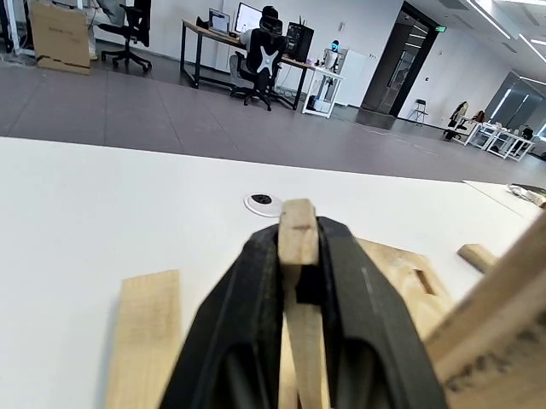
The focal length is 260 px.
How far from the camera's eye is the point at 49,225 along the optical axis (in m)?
0.23

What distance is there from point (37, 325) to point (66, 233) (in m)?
0.09

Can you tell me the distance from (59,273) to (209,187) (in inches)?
7.56

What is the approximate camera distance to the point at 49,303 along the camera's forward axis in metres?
0.17

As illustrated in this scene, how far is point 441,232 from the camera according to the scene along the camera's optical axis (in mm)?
470

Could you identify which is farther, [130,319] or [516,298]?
[130,319]

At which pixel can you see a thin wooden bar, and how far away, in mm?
(298,234), 79 mm

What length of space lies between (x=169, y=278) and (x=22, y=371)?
0.09 meters

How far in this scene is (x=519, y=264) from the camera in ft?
0.26

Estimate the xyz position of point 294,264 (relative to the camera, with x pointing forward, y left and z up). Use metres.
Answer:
(0.070, -0.002, -0.013)

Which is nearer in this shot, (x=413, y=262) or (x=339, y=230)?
(x=339, y=230)

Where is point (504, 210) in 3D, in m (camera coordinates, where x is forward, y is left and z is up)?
(0.729, -0.608, 0.022)

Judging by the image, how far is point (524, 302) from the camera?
0.07 m

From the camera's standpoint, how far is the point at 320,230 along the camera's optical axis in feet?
0.27

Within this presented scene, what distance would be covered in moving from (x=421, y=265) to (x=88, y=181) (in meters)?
0.38

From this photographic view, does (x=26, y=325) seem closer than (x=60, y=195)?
Yes

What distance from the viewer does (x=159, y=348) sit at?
0.15 meters

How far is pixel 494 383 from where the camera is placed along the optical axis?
3.34 inches
